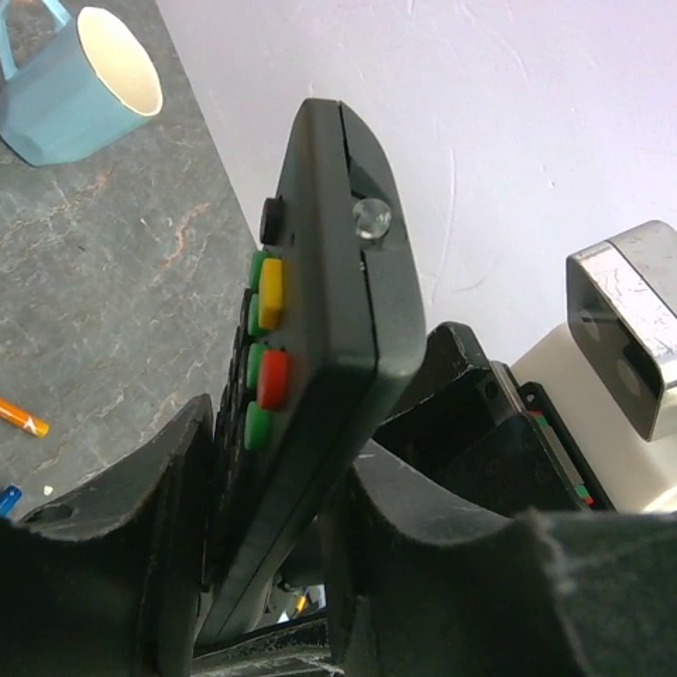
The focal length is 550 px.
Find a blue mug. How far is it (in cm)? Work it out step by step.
Pixel: (71, 86)
Edge pixels: (2, 83), (159, 81)
Size in the image = √((159 - 2)² + (83 - 81)²) = 157 px
Actual size ≈ 11.5 cm
Depth = focal length · actual size / size in the image = 550 · 11.5 / 157 = 40.3 cm
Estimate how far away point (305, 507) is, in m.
0.09
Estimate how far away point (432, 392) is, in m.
0.18
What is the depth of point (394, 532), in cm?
6.3
